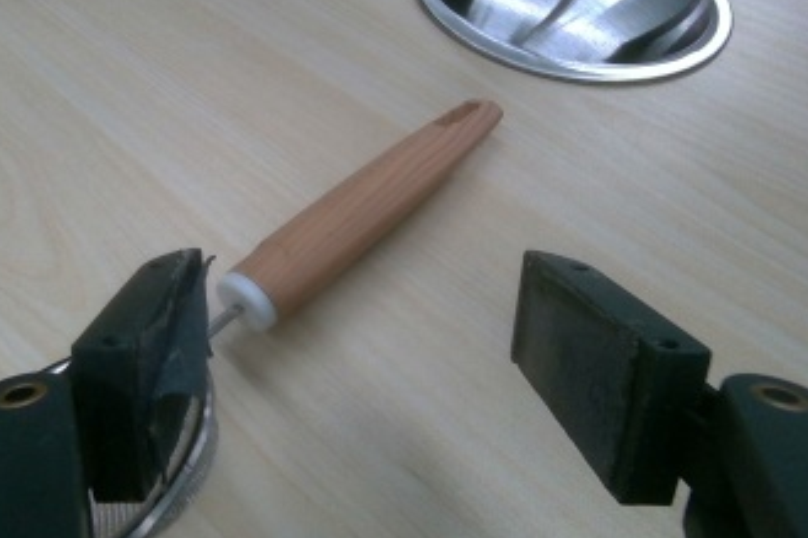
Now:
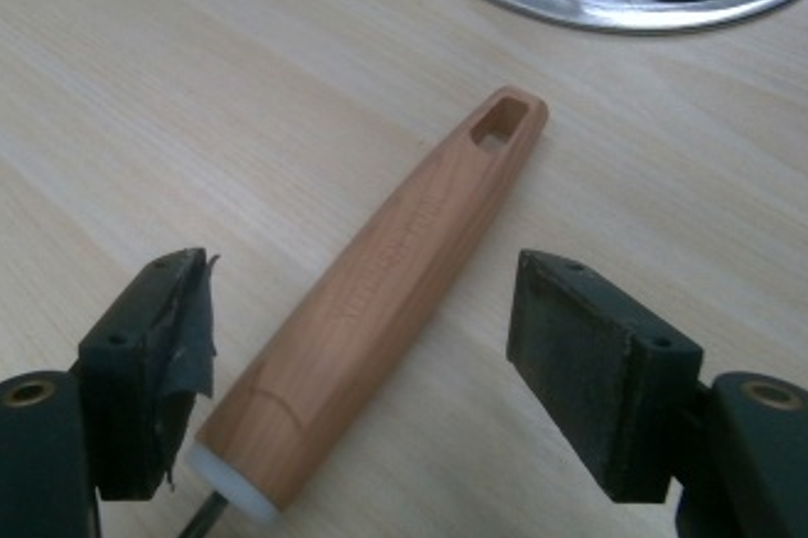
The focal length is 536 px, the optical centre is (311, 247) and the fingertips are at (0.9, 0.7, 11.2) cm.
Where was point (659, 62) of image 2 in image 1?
[591, 103]
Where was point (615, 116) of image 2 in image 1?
[556, 134]
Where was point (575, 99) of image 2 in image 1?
[528, 119]
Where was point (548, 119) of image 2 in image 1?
[502, 122]
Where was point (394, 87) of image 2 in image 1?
[392, 98]
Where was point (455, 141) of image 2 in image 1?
[427, 131]
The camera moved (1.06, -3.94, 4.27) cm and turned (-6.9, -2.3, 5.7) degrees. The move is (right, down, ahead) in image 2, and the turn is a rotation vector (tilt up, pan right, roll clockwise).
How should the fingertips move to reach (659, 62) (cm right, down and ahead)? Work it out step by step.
In image 1: (591, 103)
Lens distortion: small
Corrected for the turn = (591, 103) rotated by (6.9, 2.3, -5.7) degrees = (612, -4)
Disparity in y = -4 - 62 = -66 px
Pixels from centre = -4 - 247 = -251 px
Depth = (focal length * move down - pixels from centre * move ahead) / disparity = (536 * (-3.94) - (-251) * 4.27) / (-66) = (-2111.84 - (-1071.77)) / (-66) = -1040.07 / (-66) = 15.8 cm
Right of the camera = (x - centre x) * depth / focal length = (659 - 311) * 15.8 / 536 = 10.3 cm
Down from the camera = (y - centre y) * depth / focal length = (62 - 247) * 15.8 / 536 = -5.5 cm
From the fingertips = (right, down, depth) - fingertips = (10.3, -5.5, 15.8) - (0.9, 0.7, 11.2) = (9.4, -6.2, 4.6) cm
Would closing now pinch that exact spot? no
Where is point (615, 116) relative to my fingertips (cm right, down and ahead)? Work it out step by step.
In image 1: (556, 134)
Lens distortion: small
Corrected for the turn = (556, 134) rotated by (6.9, 2.3, -5.7) degrees = (576, 35)
Disparity in y = 35 - 116 = -81 px
Pixels from centre = 35 - 247 = -212 px
Depth = (focal length * move down - pixels from centre * move ahead) / disparity = (536 * (-3.94) - (-212) * 4.27) / (-81) = (-2111.84 - (-905.24)) / (-81) = -1206.6 / (-81) = 14.9 cm
Right of the camera = (x - centre x) * depth / focal length = (615 - 311) * 14.9 / 536 = 8.5 cm
Down from the camera = (y - centre y) * depth / focal length = (116 - 247) * 14.9 / 536 = -3.6 cm
From the fingertips = (right, down, depth) - fingertips = (8.5, -3.6, 14.9) - (0.9, 0.7, 11.2) = (7.6, -4.3, 3.7) cm
Would closing now pinch that exact spot? no
